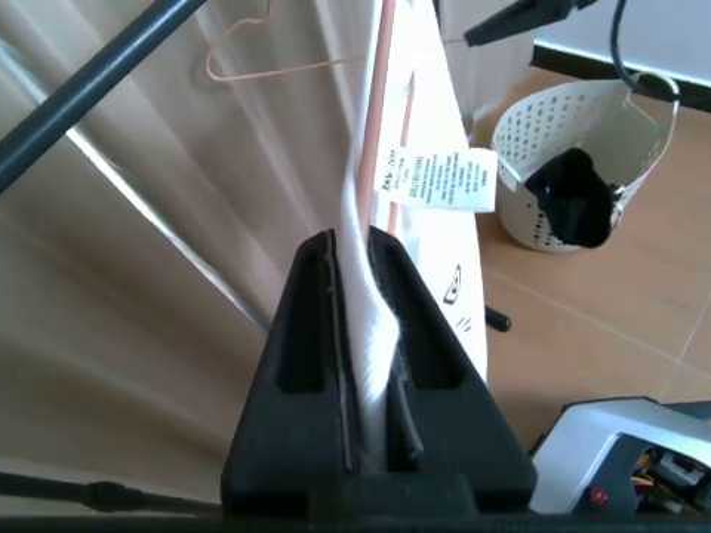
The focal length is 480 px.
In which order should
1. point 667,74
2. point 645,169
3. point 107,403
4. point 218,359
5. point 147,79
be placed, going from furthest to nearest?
1. point 667,74
2. point 645,169
3. point 218,359
4. point 107,403
5. point 147,79

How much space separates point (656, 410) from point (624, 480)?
0.154m

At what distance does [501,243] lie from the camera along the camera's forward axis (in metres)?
1.489

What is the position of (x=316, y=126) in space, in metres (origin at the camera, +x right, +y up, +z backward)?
(-0.073, 0.251, -0.854)

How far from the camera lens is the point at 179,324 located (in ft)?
2.605

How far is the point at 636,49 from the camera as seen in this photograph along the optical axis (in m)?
1.535

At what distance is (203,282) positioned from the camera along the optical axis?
0.791m

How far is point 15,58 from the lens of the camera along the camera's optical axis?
0.338 metres

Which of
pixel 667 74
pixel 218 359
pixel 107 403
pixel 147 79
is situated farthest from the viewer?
pixel 667 74

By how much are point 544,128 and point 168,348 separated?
47.19 inches

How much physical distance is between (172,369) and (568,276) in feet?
3.622

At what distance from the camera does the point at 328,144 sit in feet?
2.983

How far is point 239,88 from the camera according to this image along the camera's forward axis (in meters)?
0.668

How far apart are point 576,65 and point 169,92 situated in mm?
1555

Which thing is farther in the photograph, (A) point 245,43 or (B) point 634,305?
(B) point 634,305

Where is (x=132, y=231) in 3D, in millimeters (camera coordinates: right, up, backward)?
(-303, 47, -622)

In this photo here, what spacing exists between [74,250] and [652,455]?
114.2cm

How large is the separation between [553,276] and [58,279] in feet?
4.152

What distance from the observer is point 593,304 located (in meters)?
1.363

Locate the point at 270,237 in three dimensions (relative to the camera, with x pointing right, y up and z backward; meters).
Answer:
(-0.164, 0.054, -0.897)

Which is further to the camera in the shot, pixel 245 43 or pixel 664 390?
pixel 664 390

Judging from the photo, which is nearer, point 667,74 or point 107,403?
point 107,403

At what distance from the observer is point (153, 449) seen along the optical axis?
884 mm
